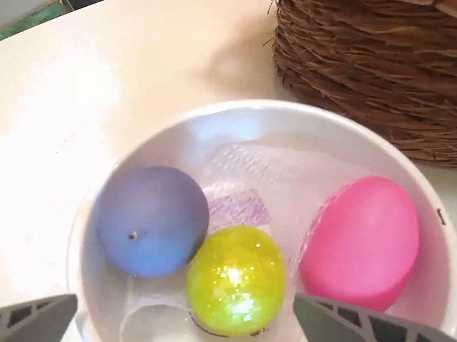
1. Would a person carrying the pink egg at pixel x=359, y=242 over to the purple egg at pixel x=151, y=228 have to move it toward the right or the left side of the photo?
left
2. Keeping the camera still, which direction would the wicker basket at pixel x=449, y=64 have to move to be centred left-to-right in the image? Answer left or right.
left
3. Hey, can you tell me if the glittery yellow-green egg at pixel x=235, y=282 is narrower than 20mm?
no
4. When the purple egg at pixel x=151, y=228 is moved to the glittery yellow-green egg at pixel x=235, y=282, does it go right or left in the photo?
right
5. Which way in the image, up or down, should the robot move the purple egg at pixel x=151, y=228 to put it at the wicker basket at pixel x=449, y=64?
up
